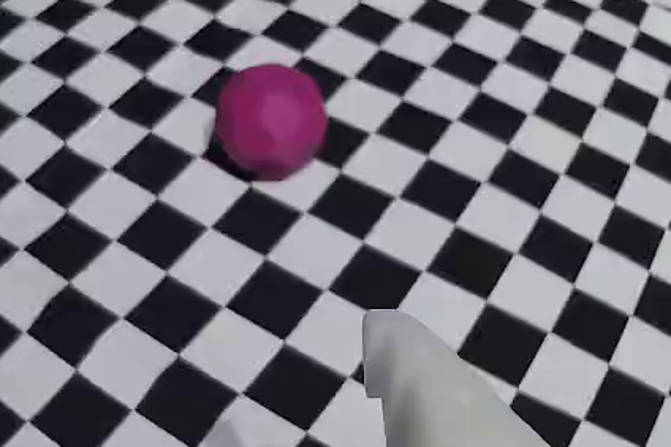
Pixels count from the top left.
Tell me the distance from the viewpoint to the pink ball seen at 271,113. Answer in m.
0.250 meters
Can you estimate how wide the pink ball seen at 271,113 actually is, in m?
0.033 meters
